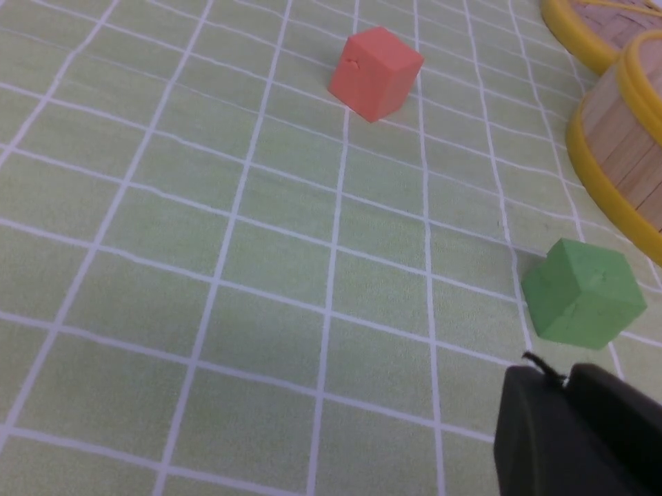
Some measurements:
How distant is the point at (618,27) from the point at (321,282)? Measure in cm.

about 44.4 cm

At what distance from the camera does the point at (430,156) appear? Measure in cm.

about 36.4 cm

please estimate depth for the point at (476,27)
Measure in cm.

about 51.6 cm

